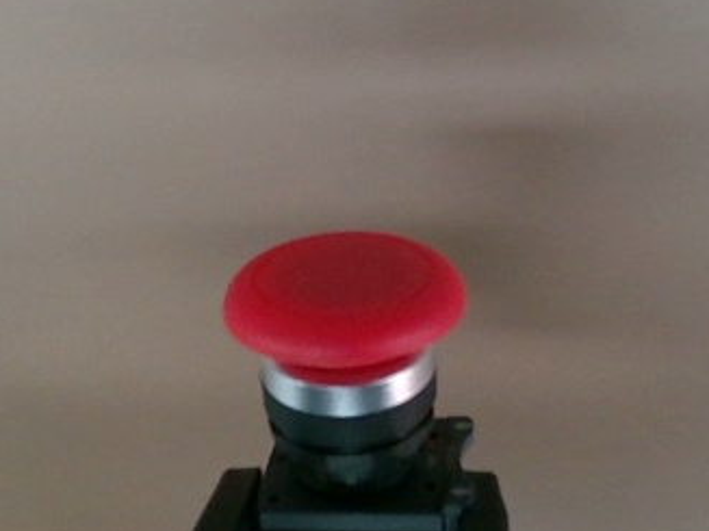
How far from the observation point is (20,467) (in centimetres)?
42.8

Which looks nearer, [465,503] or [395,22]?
[465,503]

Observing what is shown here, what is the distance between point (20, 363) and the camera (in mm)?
406

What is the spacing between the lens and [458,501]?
0.468 feet

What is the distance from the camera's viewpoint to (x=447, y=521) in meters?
0.14

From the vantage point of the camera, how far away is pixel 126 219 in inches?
14.50

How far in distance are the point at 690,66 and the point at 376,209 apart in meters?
0.14

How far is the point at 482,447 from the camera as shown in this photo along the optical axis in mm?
377

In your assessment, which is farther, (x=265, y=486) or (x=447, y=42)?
(x=447, y=42)

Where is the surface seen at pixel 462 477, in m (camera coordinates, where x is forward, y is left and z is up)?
(0.148, -0.019, -0.037)

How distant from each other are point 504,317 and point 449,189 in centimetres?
6.0

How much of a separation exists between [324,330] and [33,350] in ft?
1.01

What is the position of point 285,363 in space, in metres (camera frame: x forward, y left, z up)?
(0.133, 0.011, -0.015)

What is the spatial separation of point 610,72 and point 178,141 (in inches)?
6.91

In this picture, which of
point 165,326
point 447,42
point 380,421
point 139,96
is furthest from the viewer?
point 165,326

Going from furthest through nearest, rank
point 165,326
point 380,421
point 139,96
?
point 165,326 > point 139,96 > point 380,421

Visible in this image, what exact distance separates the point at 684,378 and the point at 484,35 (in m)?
0.17

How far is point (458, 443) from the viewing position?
0.16 m

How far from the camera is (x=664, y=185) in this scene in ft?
1.05

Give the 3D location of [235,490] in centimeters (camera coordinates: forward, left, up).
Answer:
(15.2, 2.1, -4.0)

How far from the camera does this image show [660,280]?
1.094 ft

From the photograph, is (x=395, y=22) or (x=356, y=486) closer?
(x=356, y=486)

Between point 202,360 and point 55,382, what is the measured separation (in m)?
0.07
